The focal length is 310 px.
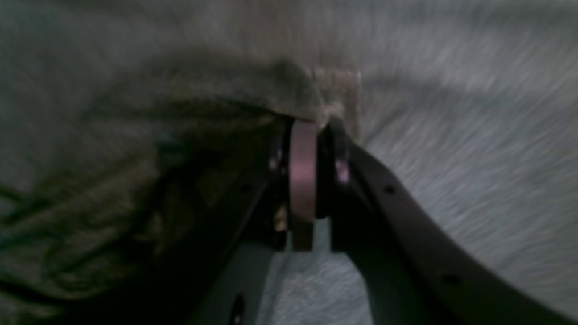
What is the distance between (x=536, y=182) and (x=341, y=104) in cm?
13.3

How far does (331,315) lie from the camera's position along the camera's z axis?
192 millimetres

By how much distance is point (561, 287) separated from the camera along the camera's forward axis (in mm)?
196

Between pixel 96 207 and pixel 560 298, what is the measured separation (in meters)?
0.30

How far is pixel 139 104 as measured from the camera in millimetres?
162

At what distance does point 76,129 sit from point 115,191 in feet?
0.12

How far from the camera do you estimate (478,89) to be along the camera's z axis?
0.17 m

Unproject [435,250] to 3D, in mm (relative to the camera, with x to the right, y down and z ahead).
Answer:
(29, 17, 59)

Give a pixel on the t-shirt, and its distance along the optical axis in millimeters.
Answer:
(491, 132), 171 millimeters

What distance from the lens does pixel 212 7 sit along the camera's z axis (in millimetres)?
155

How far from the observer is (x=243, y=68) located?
16.0 cm

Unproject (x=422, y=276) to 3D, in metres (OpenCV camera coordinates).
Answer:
(0.024, 0.020, 0.053)

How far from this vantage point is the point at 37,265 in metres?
0.18

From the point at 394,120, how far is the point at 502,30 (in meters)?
0.08

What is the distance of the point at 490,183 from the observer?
17.8 cm
